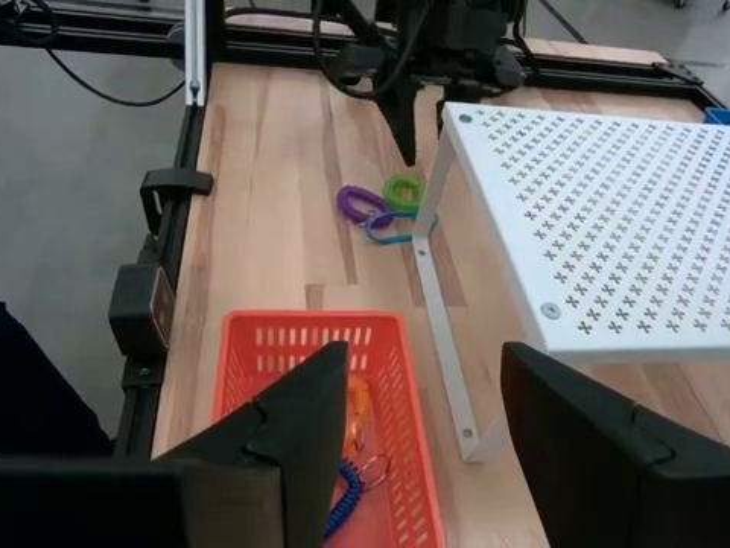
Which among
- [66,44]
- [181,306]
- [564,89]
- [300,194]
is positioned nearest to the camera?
[181,306]

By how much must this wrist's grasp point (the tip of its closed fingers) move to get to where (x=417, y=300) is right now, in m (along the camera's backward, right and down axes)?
(-0.302, 0.030, 0.003)

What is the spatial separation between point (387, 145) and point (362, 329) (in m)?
0.300

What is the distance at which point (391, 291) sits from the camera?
0.413m

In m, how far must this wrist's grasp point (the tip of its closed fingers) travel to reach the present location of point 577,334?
0.146

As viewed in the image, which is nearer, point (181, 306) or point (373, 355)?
point (373, 355)

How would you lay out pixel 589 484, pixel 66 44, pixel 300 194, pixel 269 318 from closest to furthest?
pixel 589 484, pixel 269 318, pixel 300 194, pixel 66 44

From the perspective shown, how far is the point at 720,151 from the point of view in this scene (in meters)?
0.371

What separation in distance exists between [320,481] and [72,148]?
2146mm

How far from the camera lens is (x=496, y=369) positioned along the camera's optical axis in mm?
374

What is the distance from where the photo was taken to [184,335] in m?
0.359

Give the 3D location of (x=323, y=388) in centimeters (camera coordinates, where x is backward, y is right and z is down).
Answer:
(-8.1, -0.7, 1.9)

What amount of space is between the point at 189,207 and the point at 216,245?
0.058 metres

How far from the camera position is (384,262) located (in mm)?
435

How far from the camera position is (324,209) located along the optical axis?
473mm

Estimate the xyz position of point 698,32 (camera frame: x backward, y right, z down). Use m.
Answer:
(-3.802, 2.629, -1.897)

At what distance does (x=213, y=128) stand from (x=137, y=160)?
151.3 centimetres

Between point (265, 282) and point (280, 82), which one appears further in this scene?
point (280, 82)

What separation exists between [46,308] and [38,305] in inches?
0.99

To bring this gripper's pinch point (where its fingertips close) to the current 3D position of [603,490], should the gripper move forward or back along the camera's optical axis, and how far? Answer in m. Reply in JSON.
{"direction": "back", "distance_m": 0.043}

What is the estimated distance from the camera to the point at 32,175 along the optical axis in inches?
68.32

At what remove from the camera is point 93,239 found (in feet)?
5.162

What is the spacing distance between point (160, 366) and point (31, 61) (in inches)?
100.36

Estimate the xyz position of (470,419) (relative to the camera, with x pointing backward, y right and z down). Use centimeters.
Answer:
(-34.1, 7.4, 10.1)

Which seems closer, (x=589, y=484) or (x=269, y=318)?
(x=589, y=484)

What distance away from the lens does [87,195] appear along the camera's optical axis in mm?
1703

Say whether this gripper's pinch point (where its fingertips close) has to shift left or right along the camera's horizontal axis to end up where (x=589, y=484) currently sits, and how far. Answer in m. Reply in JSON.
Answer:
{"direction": "right", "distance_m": 0.018}
